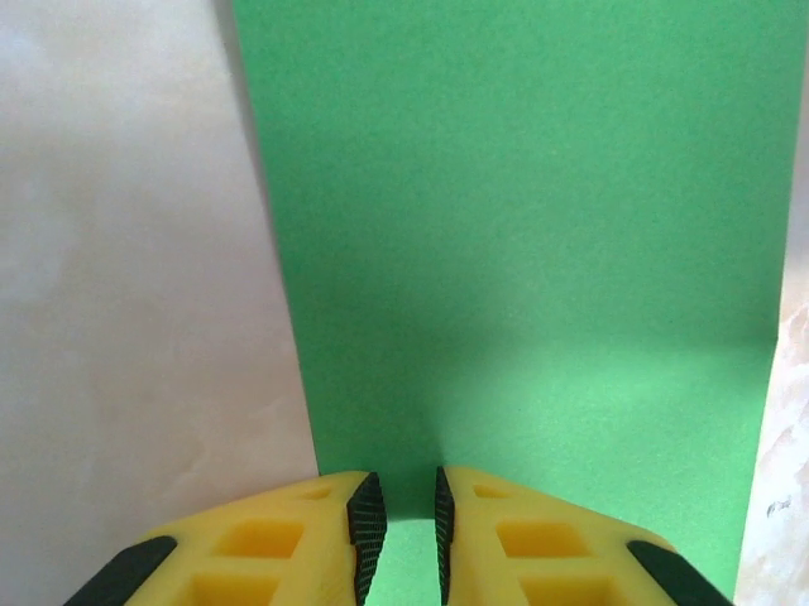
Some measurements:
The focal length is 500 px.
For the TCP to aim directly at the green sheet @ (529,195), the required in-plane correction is 2.3 cm to the right and 5.1 cm up.
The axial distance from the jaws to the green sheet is 1.9 cm.
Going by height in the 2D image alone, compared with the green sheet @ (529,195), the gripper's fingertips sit lower.
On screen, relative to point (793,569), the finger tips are higher.
